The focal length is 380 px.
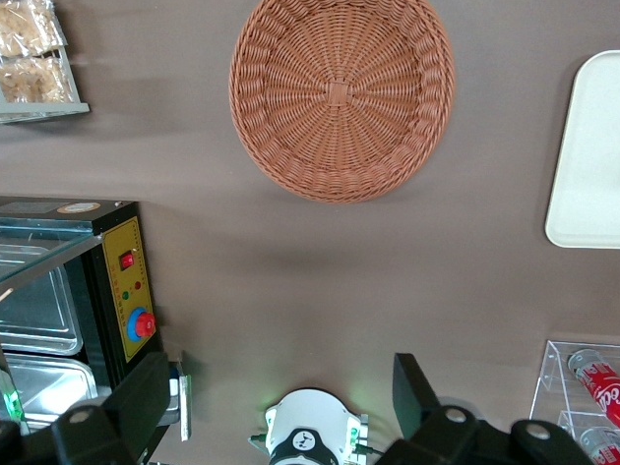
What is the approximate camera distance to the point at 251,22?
0.484 m

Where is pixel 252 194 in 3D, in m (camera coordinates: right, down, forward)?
(-0.092, -0.061, 0.615)

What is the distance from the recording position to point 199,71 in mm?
565

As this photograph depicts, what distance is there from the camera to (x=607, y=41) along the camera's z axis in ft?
1.579

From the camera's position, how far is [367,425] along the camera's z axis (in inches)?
28.82

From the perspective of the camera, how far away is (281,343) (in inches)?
27.58

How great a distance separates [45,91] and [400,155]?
1.719 ft

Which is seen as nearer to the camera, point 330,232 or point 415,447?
point 415,447

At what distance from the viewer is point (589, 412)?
2.079ft

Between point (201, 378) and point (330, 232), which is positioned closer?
point (330, 232)

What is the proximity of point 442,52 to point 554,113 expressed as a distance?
0.615 ft

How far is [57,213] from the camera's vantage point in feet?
1.873

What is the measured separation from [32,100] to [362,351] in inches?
25.84

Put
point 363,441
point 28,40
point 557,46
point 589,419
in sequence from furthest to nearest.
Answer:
point 363,441 → point 589,419 → point 28,40 → point 557,46

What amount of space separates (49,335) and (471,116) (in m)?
0.750

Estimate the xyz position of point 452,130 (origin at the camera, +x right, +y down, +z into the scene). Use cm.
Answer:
(20.2, -14.5, 54.0)

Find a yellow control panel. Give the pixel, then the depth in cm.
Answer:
(128, 292), 62.1 cm

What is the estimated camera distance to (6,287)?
400 mm
